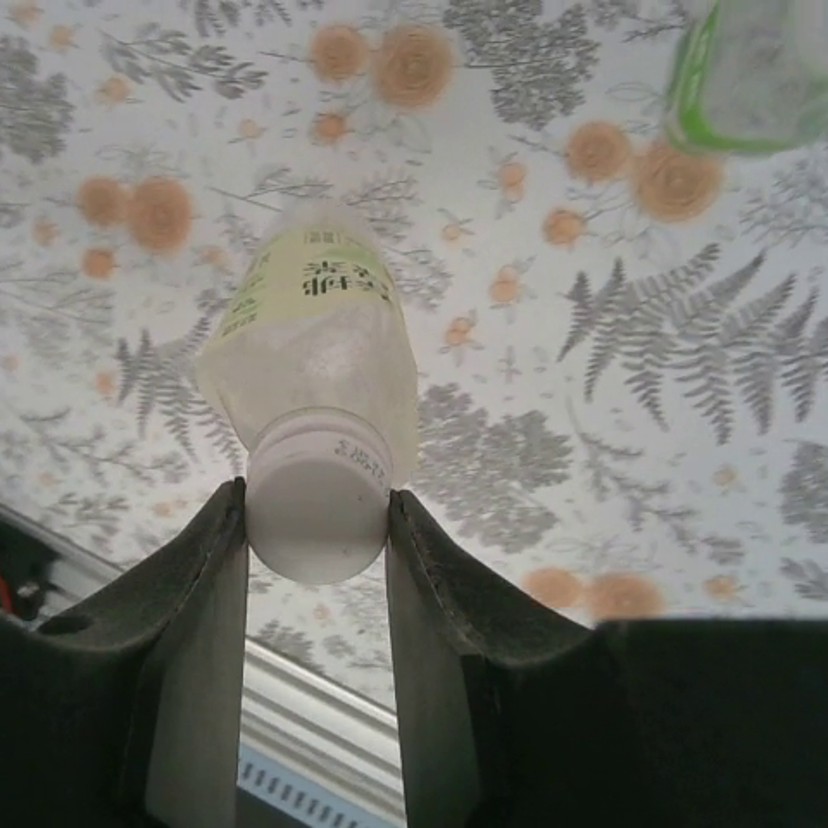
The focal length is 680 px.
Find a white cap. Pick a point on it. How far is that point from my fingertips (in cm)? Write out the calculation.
Where the fingertips would meet: at (321, 498), depth ≈ 14.9 cm
White cap: at (319, 464), depth ≈ 13.0 cm
Forward = object depth − fingertip depth = 13.0 − 14.9 = -1.9 cm
Right of the fingertips ≈ 0.0 cm
Down from the fingertips ≈ -0.9 cm
Straight-line distance = √(forward² + right² + down²) = √((-1.9)² + 0.0² + (-0.9)²) = 2.1 cm
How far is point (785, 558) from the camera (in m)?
0.367
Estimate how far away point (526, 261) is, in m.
0.366
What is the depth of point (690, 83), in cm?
25.9
